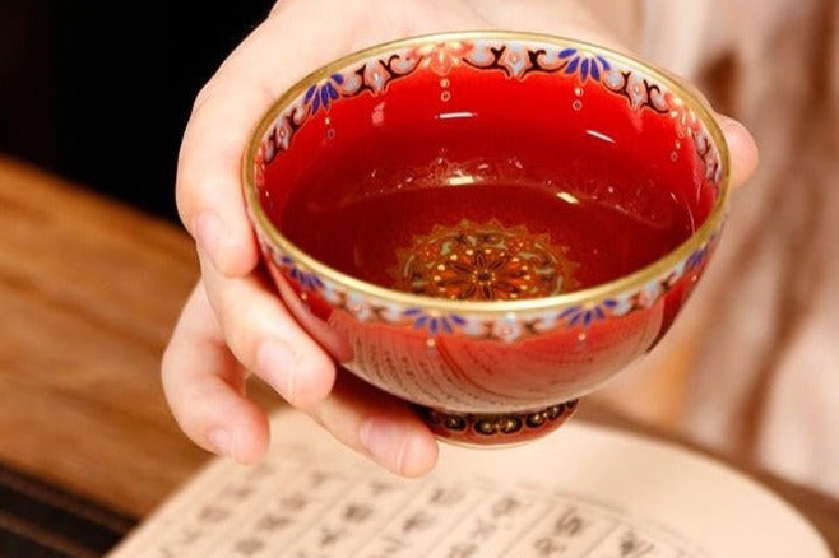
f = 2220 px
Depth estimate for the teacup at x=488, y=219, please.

423 millimetres

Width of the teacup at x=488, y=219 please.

88 millimetres

